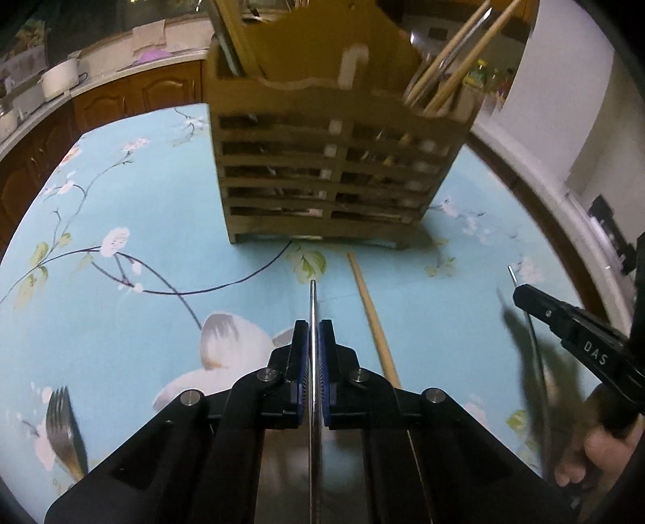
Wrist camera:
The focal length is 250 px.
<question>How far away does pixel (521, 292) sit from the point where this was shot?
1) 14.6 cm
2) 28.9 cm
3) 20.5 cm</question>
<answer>1</answer>
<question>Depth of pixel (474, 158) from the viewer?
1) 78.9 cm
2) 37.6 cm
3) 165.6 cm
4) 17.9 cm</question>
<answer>2</answer>
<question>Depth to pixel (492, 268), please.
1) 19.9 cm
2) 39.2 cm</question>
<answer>1</answer>
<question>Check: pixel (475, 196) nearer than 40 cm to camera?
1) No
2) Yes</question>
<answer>2</answer>
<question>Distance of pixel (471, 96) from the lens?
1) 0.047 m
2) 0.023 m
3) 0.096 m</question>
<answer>3</answer>
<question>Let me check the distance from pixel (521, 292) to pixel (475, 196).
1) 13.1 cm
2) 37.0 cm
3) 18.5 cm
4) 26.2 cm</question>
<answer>3</answer>
